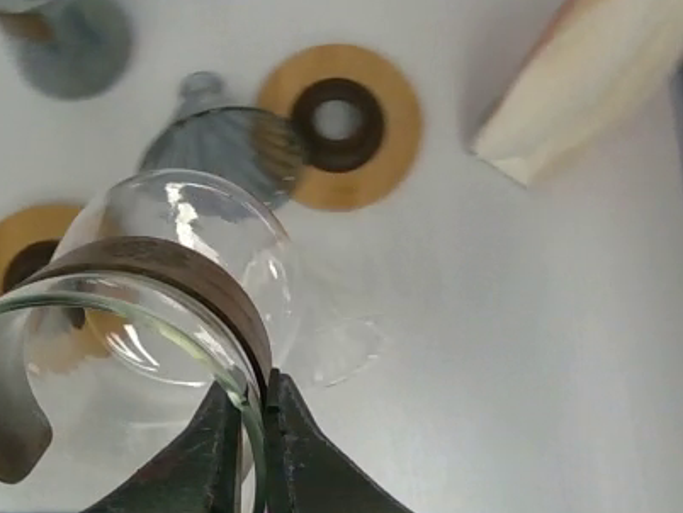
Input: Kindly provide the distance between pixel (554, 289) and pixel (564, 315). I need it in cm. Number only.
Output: 1.9
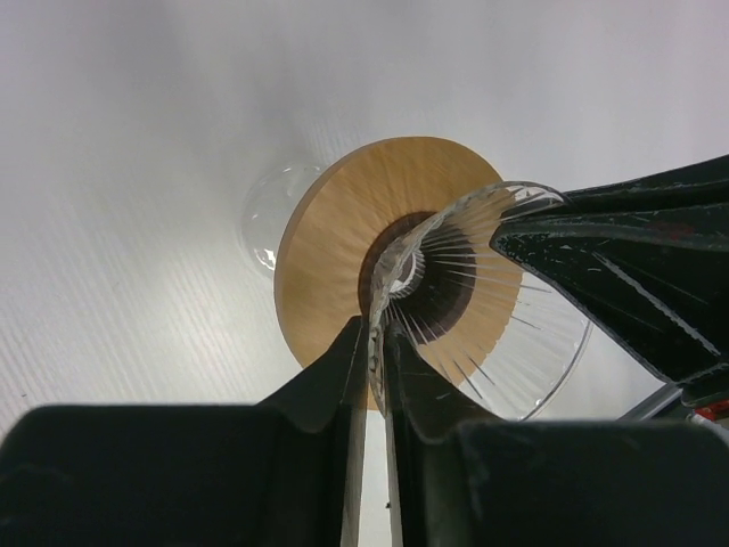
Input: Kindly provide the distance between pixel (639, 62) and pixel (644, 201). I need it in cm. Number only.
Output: 37.2
